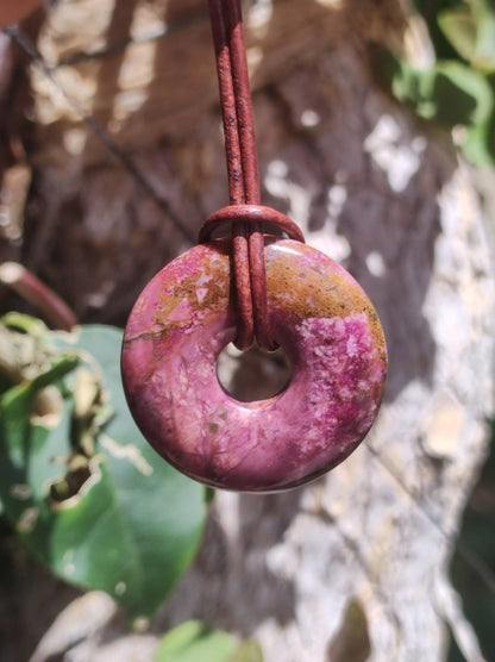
How wide is the pink gemstone donut, for grasping purposes? Report lengths in metres. Format: JSON Answer: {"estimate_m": 0.040}
depth of the pink gemstone donut
Report lengths in metres. Format: JSON Answer: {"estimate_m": 0.162}
